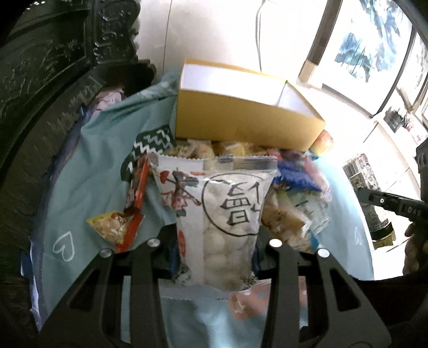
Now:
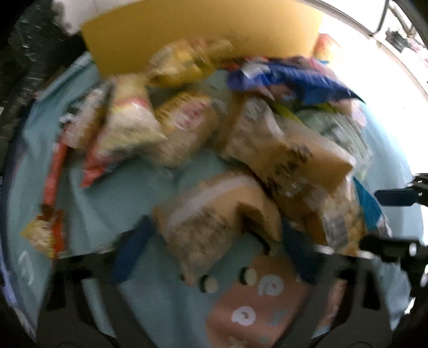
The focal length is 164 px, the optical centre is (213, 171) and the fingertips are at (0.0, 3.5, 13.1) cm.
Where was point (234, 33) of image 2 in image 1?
[267, 132]
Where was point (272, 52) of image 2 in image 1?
[284, 145]
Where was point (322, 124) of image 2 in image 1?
[300, 198]
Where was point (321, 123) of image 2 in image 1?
[300, 197]
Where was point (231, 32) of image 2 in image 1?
[265, 131]
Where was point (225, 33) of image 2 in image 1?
[262, 131]
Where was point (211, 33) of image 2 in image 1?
[253, 129]
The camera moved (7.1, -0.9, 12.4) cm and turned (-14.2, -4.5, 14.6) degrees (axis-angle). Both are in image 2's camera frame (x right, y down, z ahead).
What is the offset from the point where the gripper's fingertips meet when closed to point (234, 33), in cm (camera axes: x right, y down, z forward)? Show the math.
Same point in image 1: (267, 132)
Lens distortion: too large to triangulate
Depth ≈ 14.8 cm
Right of the camera ≈ 2.6 cm
Down from the camera ≈ -16.9 cm
Offset = (right, down, depth) - fingertips = (2.6, -16.9, 14.8) - (0.0, 3.5, 13.1) = (2.6, -20.4, 1.7) cm
If I closed now, would that point be between the fingertips? no
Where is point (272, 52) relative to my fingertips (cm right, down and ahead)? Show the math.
Same point in image 1: (284, 145)
Lens distortion: too large to triangulate
Depth ≈ 18.3 cm
Right of the camera ≈ 8.6 cm
Down from the camera ≈ -17.4 cm
Offset = (right, down, depth) - fingertips = (8.6, -17.4, 18.3) - (0.0, 3.5, 13.1) = (8.6, -20.9, 5.2) cm
If I closed now, would that point be between the fingertips? no
